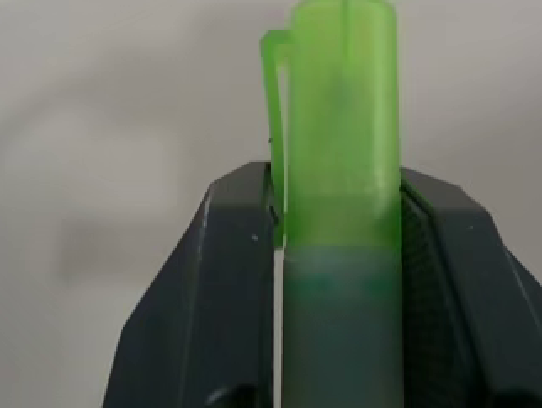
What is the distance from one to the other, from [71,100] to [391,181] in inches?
5.80

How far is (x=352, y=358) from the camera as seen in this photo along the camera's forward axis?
0.09m

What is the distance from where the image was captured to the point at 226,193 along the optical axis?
8.8cm

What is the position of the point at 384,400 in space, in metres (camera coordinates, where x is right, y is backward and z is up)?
(0.014, -0.085, -0.024)

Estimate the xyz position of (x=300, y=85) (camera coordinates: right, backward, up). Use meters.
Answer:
(0.004, -0.092, 0.017)

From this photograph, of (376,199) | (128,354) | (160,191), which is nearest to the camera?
(128,354)

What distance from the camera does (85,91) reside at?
0.691 ft

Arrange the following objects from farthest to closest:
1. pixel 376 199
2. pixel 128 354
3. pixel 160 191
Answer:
pixel 160 191 → pixel 376 199 → pixel 128 354

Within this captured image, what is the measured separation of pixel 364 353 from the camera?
0.09 meters

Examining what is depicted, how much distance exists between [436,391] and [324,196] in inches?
1.15

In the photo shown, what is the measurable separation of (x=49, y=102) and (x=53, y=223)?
0.04 m

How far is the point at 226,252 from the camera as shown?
0.07 meters

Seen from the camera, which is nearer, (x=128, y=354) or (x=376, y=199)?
(x=128, y=354)

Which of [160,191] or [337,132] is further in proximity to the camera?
[160,191]

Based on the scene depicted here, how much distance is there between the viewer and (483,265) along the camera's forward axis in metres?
0.07

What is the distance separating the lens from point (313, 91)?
9.2 centimetres

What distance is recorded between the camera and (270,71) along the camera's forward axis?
10.6 centimetres

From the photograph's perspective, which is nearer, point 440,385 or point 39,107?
point 440,385

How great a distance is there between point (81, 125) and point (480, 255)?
158mm

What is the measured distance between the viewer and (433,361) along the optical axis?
72 millimetres

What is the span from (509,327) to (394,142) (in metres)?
0.03

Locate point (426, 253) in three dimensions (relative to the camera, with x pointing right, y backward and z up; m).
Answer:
(0.018, -0.076, -0.006)

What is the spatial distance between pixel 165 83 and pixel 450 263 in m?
0.15
